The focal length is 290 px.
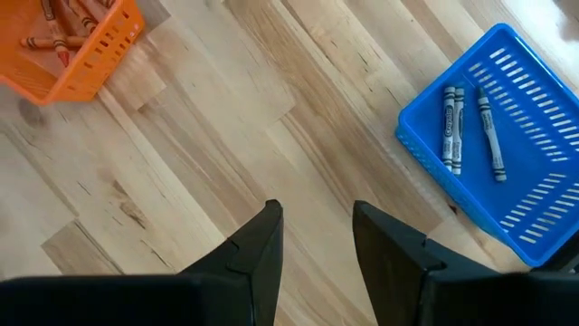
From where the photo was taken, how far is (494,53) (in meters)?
0.237

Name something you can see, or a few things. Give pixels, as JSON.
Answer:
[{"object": "blue mesh basket", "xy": [507, 154]}]

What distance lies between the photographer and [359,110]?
0.272 meters

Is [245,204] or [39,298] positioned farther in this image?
[245,204]

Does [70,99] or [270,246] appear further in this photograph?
[70,99]

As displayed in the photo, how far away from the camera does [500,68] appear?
0.794 ft

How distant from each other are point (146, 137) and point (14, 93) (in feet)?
0.410

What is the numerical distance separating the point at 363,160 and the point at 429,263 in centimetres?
21.3

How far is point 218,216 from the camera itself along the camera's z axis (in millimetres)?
265

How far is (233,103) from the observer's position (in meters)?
0.268

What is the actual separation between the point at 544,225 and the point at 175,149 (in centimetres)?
31.7

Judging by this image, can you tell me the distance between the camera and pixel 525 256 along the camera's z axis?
0.215 m

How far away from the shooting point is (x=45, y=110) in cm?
26.3

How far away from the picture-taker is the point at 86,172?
26.2 cm

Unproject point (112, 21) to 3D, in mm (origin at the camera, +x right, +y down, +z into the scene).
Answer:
(-136, -105, 215)

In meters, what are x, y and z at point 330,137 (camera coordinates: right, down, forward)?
(0.032, -0.024, 0.270)

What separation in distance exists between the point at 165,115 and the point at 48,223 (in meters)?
0.142

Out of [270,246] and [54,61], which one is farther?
[54,61]
